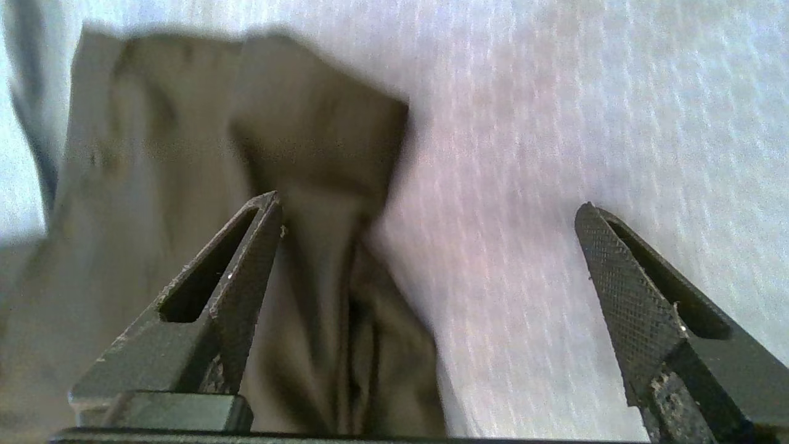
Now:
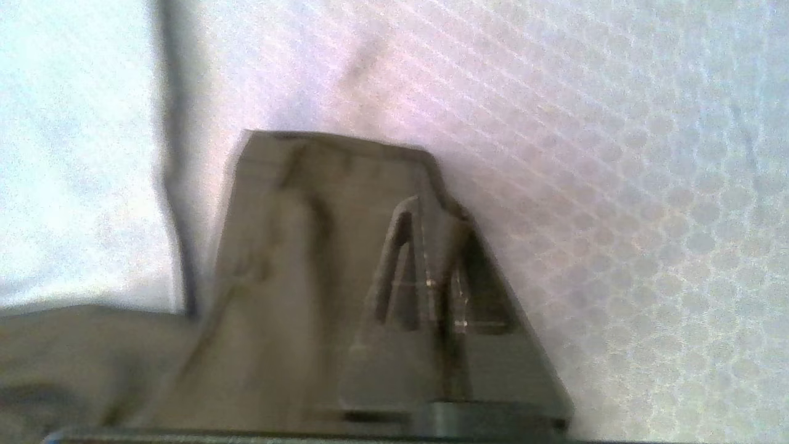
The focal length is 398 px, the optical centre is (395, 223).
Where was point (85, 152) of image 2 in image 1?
out of view
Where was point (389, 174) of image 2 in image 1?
[225, 66]
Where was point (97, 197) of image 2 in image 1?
out of view
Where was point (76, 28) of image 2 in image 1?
out of view
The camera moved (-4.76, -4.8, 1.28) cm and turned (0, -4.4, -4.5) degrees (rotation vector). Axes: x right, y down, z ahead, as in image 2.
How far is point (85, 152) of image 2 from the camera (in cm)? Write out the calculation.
In image 1: out of view, so can't triangulate
Depth ≈ 23.2 cm
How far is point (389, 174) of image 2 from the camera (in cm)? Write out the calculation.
In image 1: (225, 66)
Lens distortion: small
Corrected for the turn = (225, 66) rotated by (0, 4.4, 4.5) degrees = (272, 59)
Parallax in x = 272 - 389 = -117 px
Pixels from centre = 272 - 395 = -123 px
Depth = (focal length * move right - pixels from centre * move ahead) / parallax = (398 * (-4.76) - (-123) * 1.28) / (-117) = (-1894.48 - (-157.44)) / (-117) = -1737.04 / (-117) = 14.8 cm
